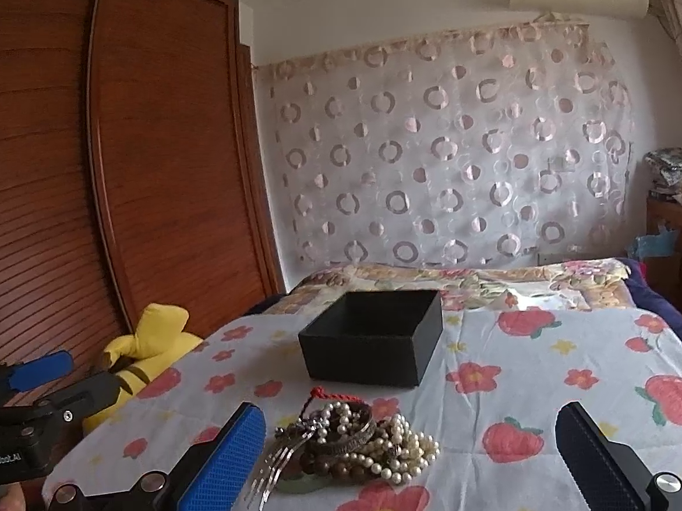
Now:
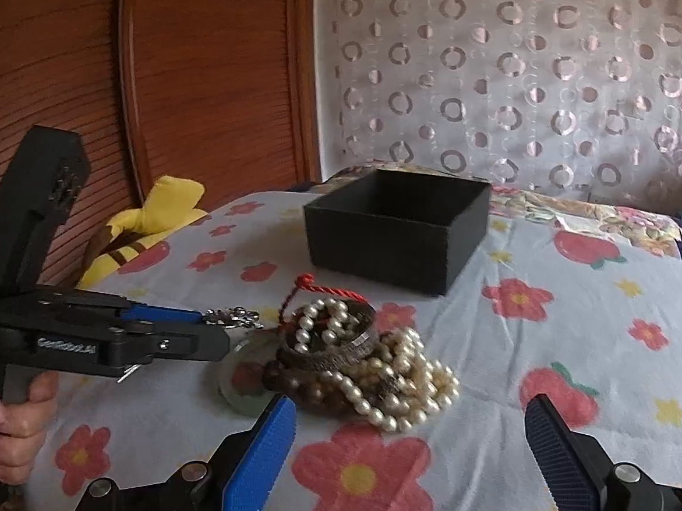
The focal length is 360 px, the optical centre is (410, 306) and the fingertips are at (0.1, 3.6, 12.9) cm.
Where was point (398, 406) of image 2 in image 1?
[400, 467]
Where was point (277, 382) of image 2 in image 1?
[314, 467]
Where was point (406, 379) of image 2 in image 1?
[402, 448]
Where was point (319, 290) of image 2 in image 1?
[328, 397]
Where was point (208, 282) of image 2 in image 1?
[228, 401]
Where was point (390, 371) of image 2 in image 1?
[390, 444]
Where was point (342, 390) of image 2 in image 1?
[360, 463]
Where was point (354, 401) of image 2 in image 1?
[370, 466]
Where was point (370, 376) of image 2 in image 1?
[377, 451]
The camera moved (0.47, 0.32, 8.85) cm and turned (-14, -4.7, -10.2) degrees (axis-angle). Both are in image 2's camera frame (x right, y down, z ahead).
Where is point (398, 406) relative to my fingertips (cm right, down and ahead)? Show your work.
Match in image 1: (400, 467)
Lens distortion: too large to triangulate
Estimated depth ~ 17.4 cm
Right of the camera ~ -0.6 cm
Down from the camera ~ 5.0 cm
Offset = (right, down, depth) - fingertips = (-0.6, 5.0, 17.4) - (0.1, 3.6, 12.9) = (-0.7, 1.4, 4.5) cm
Between the fingers? no
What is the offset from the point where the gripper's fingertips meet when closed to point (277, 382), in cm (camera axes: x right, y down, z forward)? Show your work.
Match in image 1: (314, 467)
Lens distortion: too large to triangulate
Estimated depth ~ 17.9 cm
Right of the camera ~ -7.1 cm
Down from the camera ~ 4.0 cm
Offset = (right, down, depth) - fingertips = (-7.1, 4.0, 17.9) - (0.1, 3.6, 12.9) = (-7.2, 0.4, 5.0) cm
Between the fingers? no
